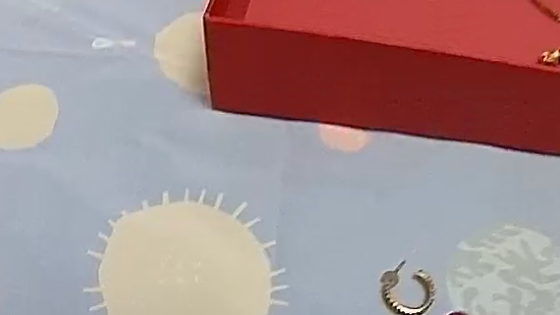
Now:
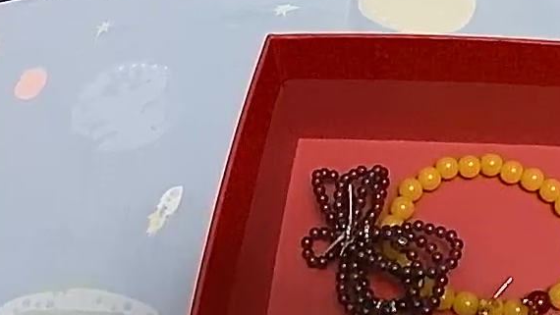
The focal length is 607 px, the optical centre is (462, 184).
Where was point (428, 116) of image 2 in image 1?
out of view
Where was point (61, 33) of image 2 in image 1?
out of view
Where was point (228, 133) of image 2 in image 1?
out of view
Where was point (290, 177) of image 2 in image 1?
out of view
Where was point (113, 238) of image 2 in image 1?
out of view
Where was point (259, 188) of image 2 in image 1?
out of view
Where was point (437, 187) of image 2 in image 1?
out of view
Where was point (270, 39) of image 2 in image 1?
out of view
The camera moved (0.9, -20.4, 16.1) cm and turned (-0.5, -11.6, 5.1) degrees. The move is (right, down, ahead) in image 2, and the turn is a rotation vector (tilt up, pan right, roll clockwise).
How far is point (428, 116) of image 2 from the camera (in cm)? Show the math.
Same point in image 1: out of view, so can't triangulate
Estimated depth ≈ 19.7 cm
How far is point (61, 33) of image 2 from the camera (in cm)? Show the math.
Same point in image 1: out of view, so can't triangulate
Estimated depth ≈ 24.0 cm
